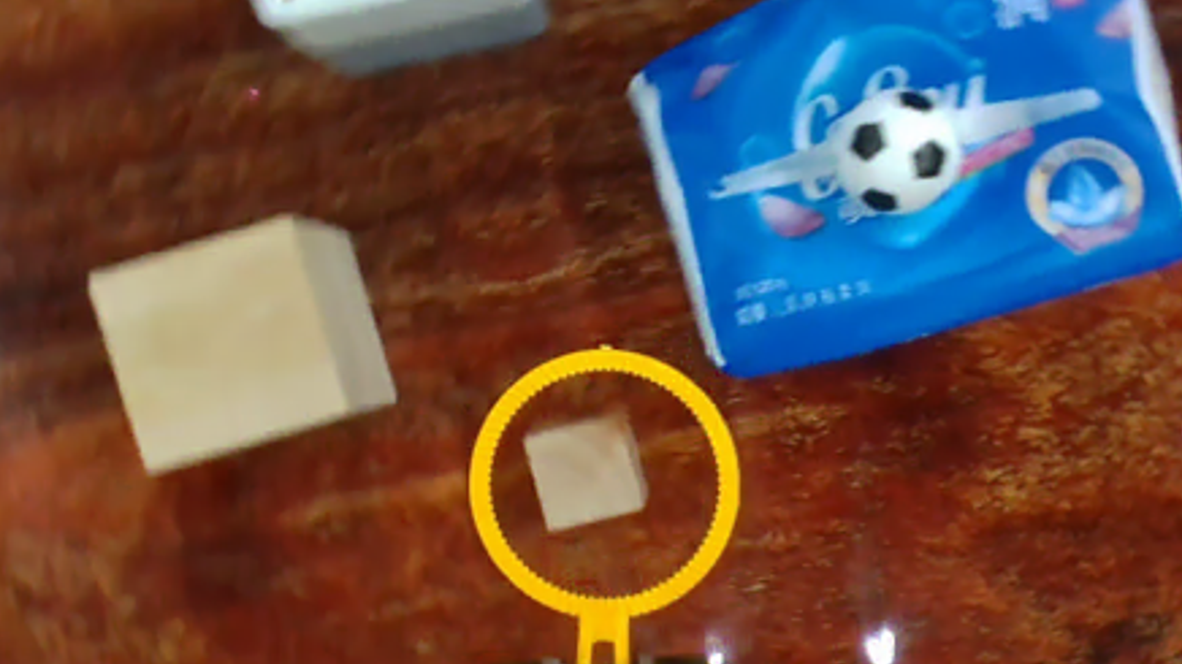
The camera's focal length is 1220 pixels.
> Quick one: is the large wooden cube at (231,313) under 6 cm wide?
A) No
B) Yes
A)
